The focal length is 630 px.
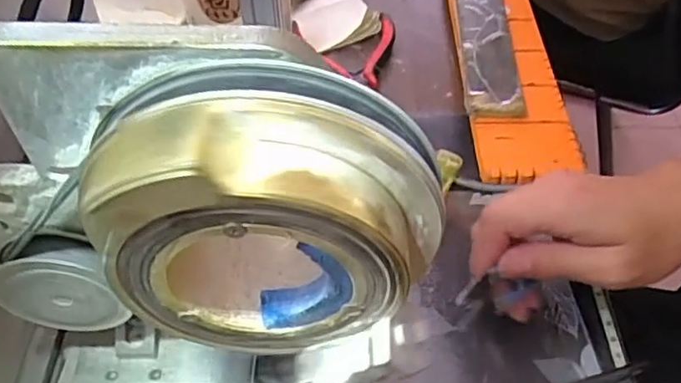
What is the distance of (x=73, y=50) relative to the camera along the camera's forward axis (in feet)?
0.621

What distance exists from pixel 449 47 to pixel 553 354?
0.278m

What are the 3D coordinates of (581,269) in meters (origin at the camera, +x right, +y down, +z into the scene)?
(0.122, 0.040, 0.314)

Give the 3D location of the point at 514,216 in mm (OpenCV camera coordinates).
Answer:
(86, 12, 308)

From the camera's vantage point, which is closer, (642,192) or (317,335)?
(317,335)

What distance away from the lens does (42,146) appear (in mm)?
221

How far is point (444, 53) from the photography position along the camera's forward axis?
521 millimetres

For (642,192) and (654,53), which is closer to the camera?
(642,192)

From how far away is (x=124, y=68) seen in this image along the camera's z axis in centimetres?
19.4

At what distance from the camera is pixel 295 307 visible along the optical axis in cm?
22.7

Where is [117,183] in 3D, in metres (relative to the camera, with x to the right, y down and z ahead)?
(-0.058, -0.002, 0.169)

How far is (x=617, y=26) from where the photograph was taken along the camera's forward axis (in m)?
0.845

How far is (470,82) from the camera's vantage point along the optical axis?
1.519 feet

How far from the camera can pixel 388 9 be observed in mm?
547

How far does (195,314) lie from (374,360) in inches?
2.56

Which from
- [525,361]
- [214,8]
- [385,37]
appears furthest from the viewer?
[385,37]

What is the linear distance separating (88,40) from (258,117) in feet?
0.187

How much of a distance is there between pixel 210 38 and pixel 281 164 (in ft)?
0.141

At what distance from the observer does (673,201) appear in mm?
335

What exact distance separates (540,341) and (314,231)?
0.222 m

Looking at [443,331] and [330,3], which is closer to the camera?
[443,331]

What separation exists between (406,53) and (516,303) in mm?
250

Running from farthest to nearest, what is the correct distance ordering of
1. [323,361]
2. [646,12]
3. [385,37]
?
[646,12], [385,37], [323,361]
